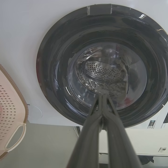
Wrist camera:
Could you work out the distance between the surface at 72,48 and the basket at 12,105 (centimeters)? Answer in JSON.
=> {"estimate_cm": 35.4}
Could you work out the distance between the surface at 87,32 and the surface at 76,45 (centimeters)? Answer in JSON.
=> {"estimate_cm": 5.8}
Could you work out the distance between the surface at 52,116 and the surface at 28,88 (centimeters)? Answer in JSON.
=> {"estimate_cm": 19.0}
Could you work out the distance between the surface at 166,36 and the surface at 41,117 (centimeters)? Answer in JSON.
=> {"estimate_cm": 68.3}
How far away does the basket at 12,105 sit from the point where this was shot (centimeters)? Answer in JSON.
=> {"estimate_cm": 52.2}
